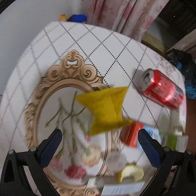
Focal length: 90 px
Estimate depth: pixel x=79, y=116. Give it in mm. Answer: Estimated at 138 mm.
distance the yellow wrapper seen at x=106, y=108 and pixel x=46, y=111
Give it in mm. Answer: Close to 97 mm.
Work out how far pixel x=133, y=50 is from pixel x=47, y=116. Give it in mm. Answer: Roughly 216 mm.
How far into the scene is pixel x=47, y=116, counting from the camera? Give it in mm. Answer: I'd estimate 129 mm.
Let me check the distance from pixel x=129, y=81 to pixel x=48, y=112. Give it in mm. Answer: 150 mm or so.
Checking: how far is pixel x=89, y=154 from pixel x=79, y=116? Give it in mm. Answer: Best guess: 65 mm.
